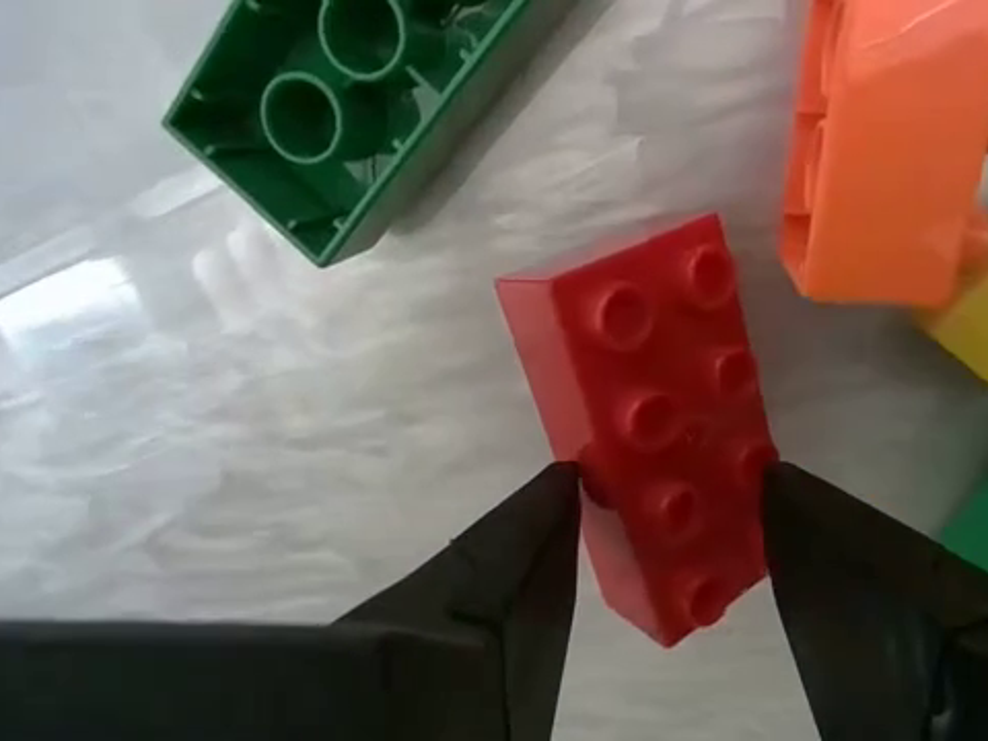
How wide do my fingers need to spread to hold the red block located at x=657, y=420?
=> 30 mm.
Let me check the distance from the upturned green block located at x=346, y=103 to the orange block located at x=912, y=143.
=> 77 mm.
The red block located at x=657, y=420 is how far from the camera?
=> 97 mm.
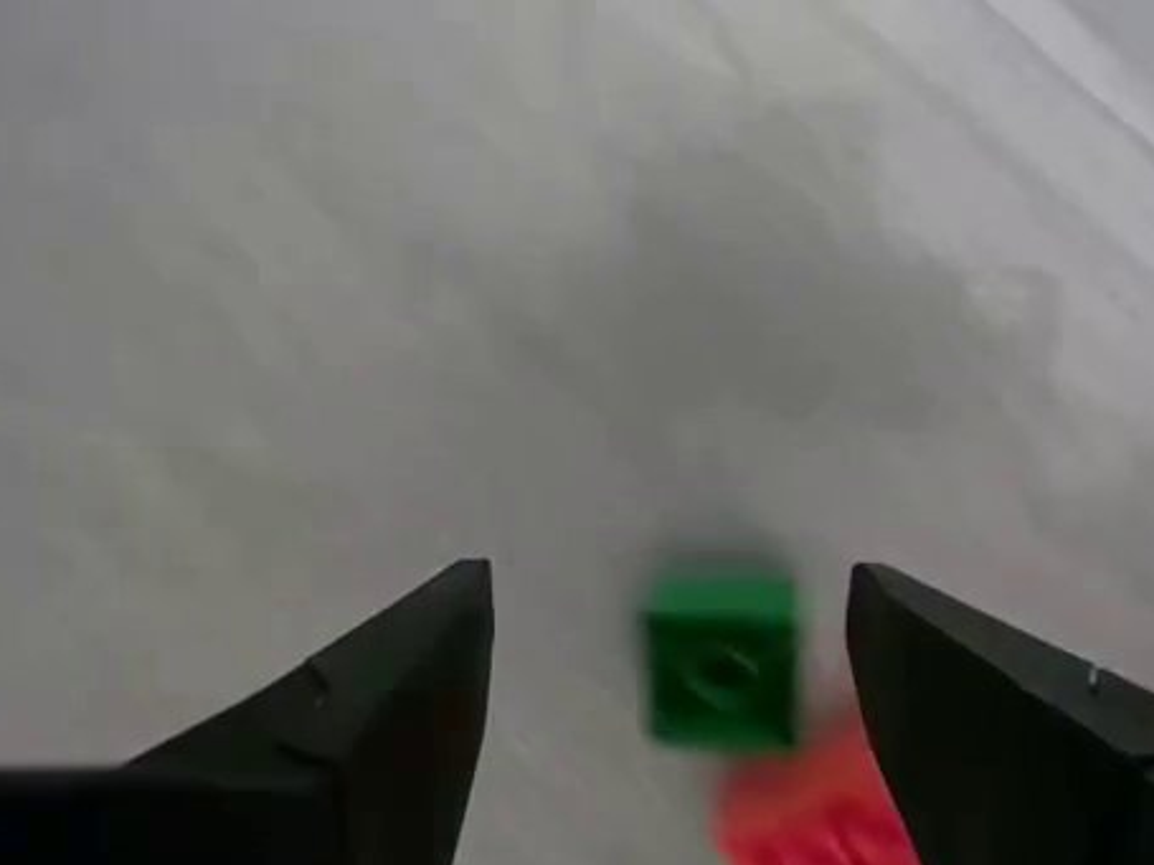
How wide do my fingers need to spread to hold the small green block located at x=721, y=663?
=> 31 mm.
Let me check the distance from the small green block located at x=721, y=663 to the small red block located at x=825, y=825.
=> 45 mm.
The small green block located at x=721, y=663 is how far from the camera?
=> 166 mm.
